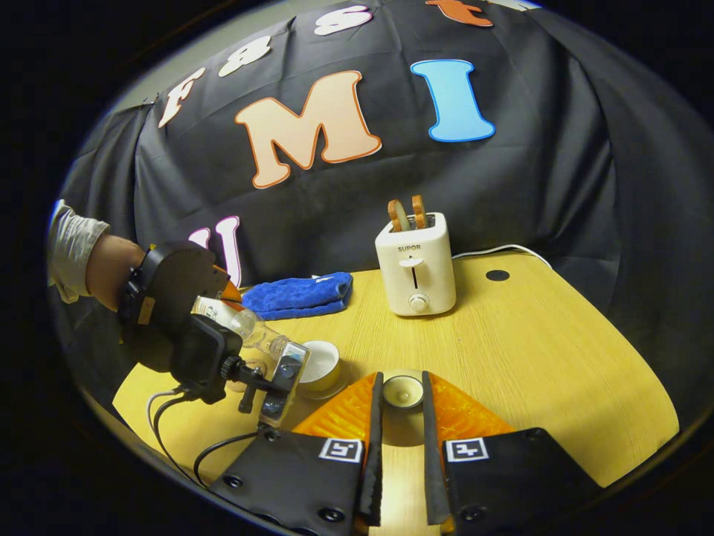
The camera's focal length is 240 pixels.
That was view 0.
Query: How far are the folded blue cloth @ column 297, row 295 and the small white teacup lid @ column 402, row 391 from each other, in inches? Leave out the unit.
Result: 19.9
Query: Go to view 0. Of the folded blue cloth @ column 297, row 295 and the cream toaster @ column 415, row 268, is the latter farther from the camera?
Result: no
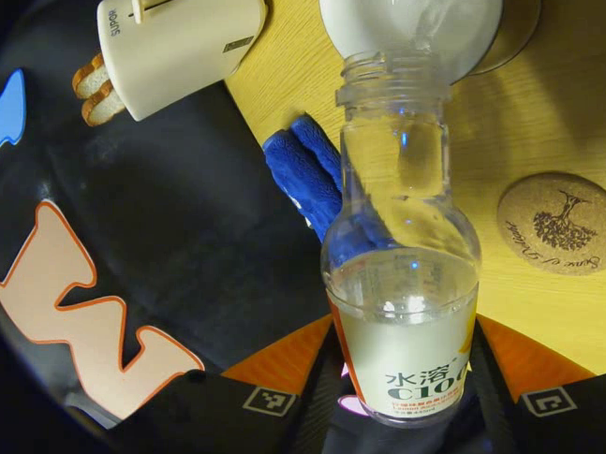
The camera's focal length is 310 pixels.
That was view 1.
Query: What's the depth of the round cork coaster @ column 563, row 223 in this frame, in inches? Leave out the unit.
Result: 5.2
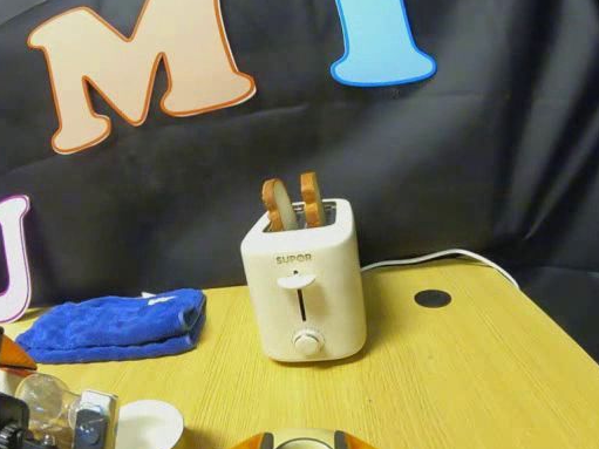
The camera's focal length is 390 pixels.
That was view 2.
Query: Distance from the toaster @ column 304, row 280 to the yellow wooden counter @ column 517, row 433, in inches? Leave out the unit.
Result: 10.2
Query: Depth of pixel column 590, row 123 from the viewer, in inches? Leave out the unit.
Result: 19.4
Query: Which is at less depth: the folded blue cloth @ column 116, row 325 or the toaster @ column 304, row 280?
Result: toaster
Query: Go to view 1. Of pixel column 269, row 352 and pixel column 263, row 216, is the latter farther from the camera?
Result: yes
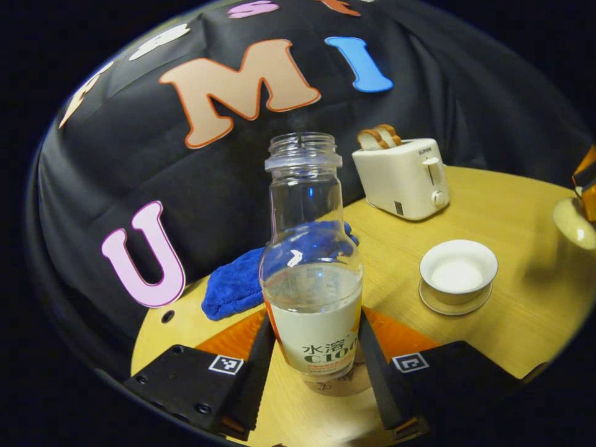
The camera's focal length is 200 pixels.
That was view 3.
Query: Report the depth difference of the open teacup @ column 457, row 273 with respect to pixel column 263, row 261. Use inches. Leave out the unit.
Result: 2.7
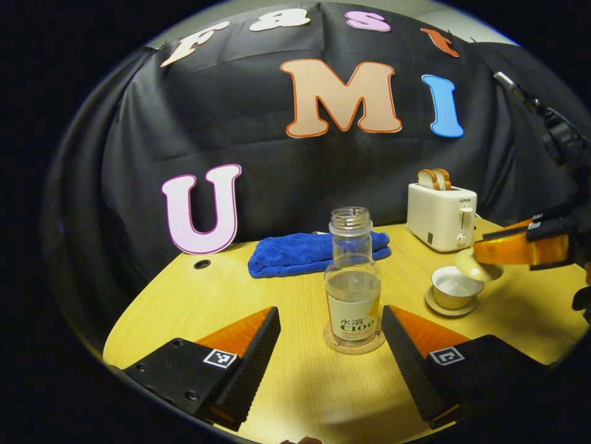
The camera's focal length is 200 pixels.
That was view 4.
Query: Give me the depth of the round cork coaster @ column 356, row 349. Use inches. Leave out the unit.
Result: 7.1
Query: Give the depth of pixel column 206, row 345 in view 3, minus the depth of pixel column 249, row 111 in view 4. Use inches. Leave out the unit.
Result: -15.8
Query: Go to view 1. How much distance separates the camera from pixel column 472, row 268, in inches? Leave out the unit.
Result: 3.4
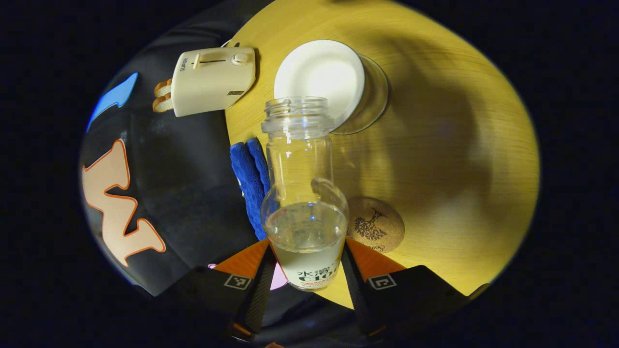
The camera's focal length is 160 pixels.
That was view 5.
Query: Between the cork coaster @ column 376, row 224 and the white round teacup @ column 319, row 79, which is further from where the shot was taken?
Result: cork coaster
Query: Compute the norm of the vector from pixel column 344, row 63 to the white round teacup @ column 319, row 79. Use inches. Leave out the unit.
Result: 1.4
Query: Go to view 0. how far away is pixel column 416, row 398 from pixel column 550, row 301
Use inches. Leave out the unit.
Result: 14.3
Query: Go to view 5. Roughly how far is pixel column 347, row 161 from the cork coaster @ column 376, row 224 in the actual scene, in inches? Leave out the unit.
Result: 3.5
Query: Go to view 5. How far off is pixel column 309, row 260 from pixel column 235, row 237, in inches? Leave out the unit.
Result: 17.8
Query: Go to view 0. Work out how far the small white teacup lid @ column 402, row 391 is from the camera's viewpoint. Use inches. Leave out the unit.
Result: 4.8
